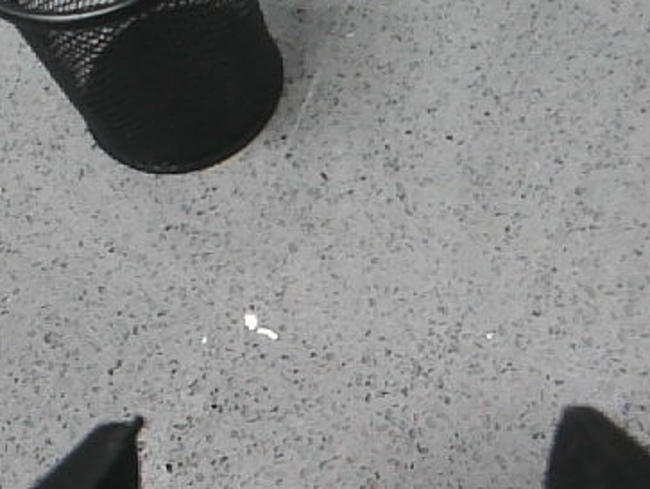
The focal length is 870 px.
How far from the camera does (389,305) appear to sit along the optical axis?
1.000 feet

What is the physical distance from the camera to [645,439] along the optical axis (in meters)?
0.273

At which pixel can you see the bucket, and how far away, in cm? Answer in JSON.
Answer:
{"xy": [119, 9], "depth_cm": 25.5}

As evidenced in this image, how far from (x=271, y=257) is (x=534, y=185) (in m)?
0.099

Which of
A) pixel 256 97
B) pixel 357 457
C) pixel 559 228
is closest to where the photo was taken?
pixel 357 457

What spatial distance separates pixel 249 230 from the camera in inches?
12.84

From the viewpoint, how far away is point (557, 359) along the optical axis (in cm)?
28.8

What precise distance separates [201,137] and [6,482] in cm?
13.7

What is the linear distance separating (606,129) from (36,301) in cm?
21.9

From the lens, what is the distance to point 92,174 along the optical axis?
348 mm

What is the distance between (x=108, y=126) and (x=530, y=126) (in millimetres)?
156

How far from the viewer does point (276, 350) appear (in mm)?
304

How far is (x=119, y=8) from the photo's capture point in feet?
0.834

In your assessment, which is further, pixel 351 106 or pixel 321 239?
pixel 351 106

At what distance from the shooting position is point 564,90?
13.05 inches

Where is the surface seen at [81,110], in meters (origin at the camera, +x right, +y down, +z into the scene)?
(-0.088, -0.049, 0.320)

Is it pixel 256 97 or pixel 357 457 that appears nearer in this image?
pixel 357 457

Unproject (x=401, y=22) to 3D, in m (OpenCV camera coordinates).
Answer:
(0.031, -0.091, 0.357)
